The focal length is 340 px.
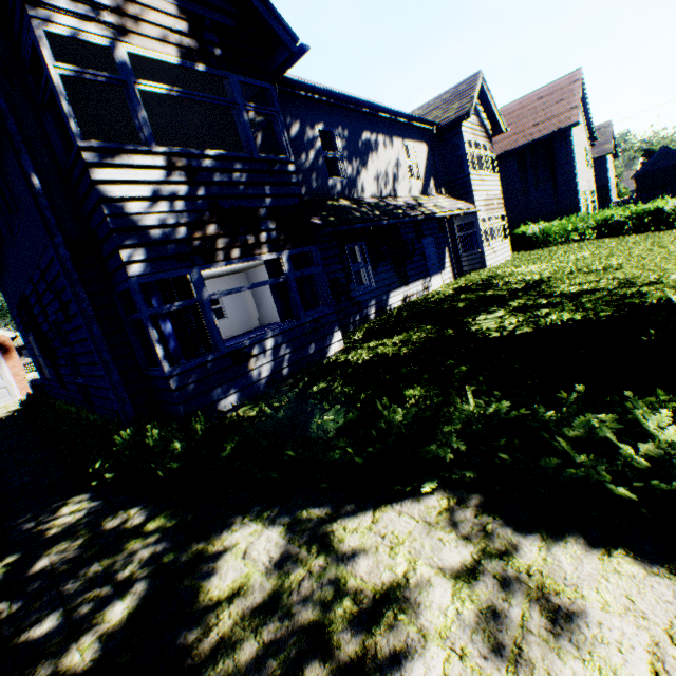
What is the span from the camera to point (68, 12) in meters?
4.77

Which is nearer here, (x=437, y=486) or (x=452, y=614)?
(x=452, y=614)

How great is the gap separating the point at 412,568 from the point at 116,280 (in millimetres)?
5805

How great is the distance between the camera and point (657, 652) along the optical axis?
192 centimetres

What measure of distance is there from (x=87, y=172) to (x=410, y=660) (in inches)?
261

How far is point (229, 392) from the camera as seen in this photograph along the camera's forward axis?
6.17 metres

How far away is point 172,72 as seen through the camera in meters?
12.8

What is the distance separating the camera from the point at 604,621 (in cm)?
211

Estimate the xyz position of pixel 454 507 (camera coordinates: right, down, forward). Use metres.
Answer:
(1.10, 1.59, 3.18)

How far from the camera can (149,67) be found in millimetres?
12203

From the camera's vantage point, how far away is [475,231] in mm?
16234

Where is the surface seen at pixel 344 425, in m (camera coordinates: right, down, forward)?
(0.08, 1.02, 3.97)

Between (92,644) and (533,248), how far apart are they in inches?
1013

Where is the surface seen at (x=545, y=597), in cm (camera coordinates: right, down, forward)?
(141, 176, 230)

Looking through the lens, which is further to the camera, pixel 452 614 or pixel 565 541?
pixel 565 541

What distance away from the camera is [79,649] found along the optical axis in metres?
2.73

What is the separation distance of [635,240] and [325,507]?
2020 centimetres

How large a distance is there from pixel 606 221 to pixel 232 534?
24814 mm

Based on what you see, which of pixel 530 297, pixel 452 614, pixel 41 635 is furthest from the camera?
pixel 530 297

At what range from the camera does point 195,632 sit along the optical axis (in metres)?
2.60

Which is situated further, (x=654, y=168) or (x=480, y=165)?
(x=654, y=168)

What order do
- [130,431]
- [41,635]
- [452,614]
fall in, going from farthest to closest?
[130,431] > [41,635] > [452,614]

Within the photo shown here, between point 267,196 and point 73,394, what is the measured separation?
23.9 ft
